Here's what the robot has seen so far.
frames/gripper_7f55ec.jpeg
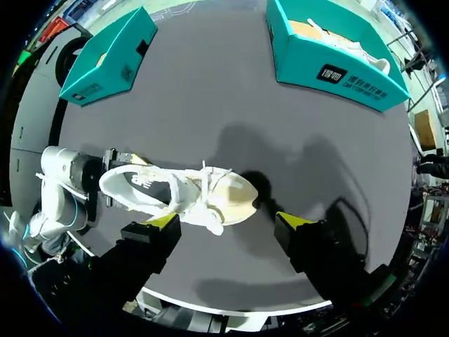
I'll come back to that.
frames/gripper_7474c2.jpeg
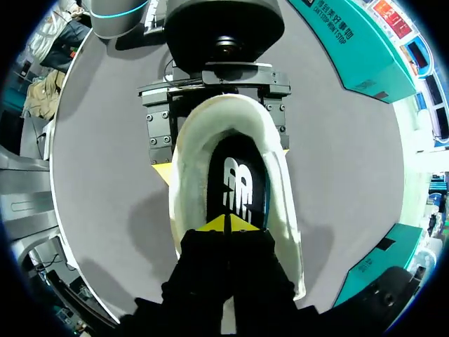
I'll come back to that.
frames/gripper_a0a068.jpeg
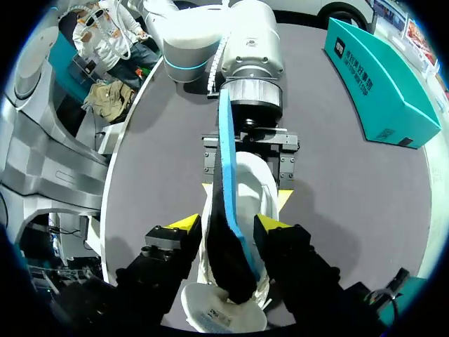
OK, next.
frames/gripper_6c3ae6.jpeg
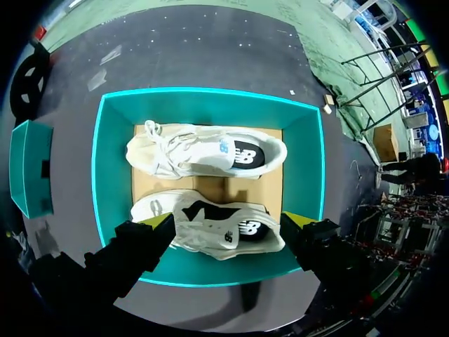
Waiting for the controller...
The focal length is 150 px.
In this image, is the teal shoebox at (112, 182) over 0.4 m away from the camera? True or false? false
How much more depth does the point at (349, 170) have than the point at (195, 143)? 1.155 m
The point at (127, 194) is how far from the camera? 0.254 m
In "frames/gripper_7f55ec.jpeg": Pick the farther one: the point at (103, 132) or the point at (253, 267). the point at (103, 132)
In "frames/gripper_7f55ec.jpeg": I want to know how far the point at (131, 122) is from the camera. 0.323 m
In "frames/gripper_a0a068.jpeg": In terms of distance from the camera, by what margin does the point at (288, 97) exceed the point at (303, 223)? 0.081 m
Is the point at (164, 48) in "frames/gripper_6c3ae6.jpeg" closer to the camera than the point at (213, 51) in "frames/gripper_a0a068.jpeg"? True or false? false
